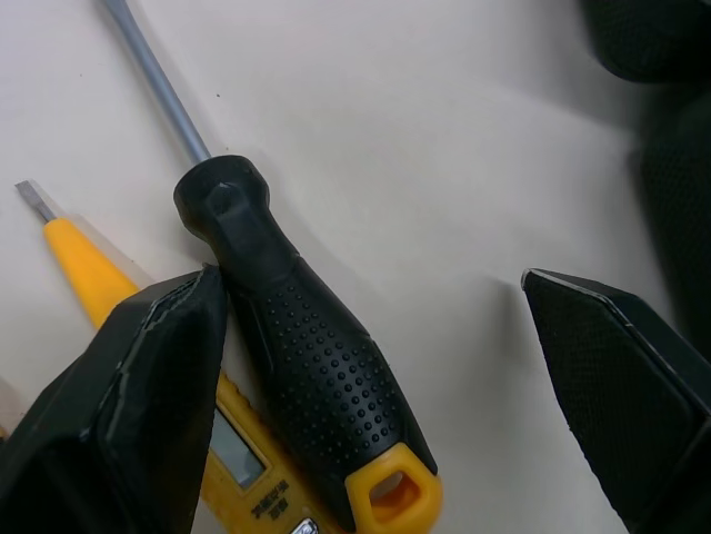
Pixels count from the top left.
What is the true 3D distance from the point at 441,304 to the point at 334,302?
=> About 0.031 m.
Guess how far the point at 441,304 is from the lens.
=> About 0.110 m.
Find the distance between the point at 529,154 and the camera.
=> About 0.117 m.
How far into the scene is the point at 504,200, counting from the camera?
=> About 0.115 m.
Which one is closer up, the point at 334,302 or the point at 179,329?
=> The point at 179,329.
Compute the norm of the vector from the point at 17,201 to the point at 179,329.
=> About 0.068 m.
